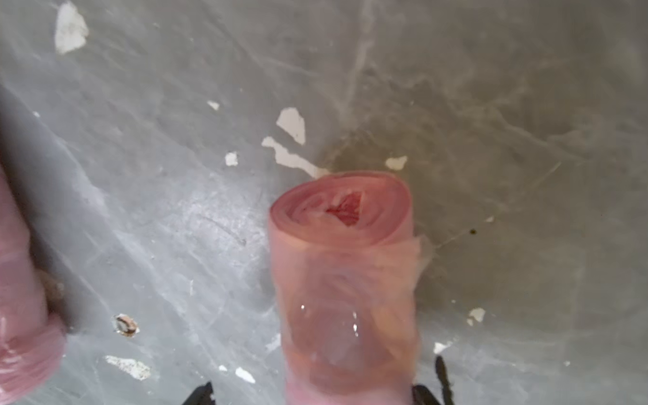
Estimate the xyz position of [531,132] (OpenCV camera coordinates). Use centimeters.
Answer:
(5.4, -1.7, 9.0)

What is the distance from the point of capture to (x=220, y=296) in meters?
0.116

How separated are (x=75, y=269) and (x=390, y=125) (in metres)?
0.125

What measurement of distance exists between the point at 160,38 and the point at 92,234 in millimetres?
69

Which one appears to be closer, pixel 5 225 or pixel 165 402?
pixel 5 225

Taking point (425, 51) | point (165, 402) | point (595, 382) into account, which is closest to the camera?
point (425, 51)

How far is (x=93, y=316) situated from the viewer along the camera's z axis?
125 mm

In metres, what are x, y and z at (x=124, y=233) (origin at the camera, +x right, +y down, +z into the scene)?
(-0.071, 0.011, 0.111)

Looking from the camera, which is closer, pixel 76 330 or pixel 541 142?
pixel 541 142

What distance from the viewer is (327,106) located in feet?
0.302

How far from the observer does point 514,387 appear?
0.118 meters

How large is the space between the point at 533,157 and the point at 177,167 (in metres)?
0.104

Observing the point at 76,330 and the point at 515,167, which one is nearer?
the point at 515,167

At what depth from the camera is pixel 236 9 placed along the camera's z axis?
0.086 m

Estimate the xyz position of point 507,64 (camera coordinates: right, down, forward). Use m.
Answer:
(0.045, -0.032, 0.086)

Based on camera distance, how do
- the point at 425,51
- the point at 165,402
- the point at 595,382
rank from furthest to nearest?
the point at 165,402
the point at 595,382
the point at 425,51

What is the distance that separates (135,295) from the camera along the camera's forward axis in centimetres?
12.0

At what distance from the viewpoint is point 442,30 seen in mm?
84

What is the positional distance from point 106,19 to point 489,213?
12.0cm

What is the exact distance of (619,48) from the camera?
3.26 inches

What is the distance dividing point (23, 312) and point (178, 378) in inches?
2.45

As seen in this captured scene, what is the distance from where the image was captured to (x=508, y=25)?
83 mm

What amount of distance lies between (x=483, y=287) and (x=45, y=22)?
151 mm
